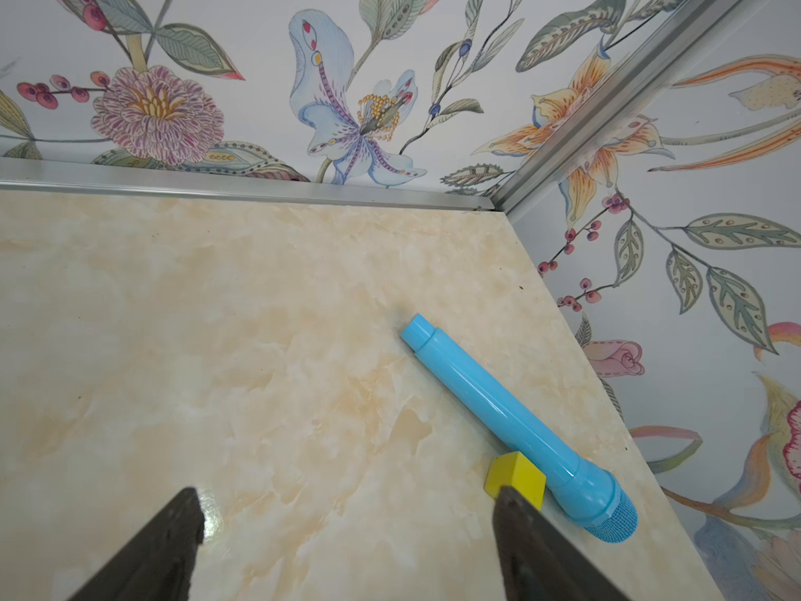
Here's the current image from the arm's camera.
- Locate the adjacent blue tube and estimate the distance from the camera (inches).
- (507,416), 11.4 inches
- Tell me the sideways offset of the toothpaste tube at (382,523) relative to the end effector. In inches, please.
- I can't spot any toothpaste tube.
